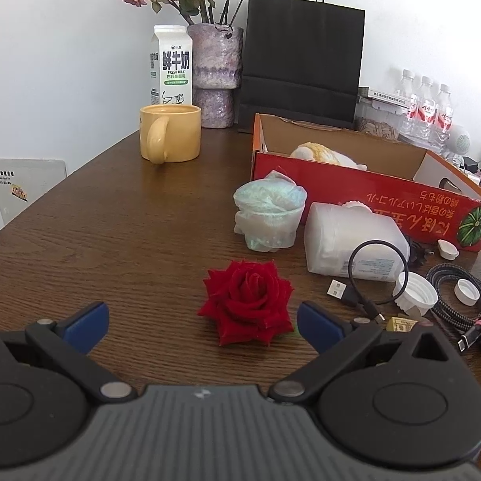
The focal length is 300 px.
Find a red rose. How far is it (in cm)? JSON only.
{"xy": [247, 303], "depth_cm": 16.4}
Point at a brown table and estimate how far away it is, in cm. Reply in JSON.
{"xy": [110, 220], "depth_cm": 29.1}
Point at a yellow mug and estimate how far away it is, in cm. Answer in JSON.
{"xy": [170, 132], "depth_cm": 40.5}
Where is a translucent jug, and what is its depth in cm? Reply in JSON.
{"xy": [356, 243], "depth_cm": 20.4}
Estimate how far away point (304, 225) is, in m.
0.288
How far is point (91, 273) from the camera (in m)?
0.222
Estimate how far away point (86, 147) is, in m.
0.845
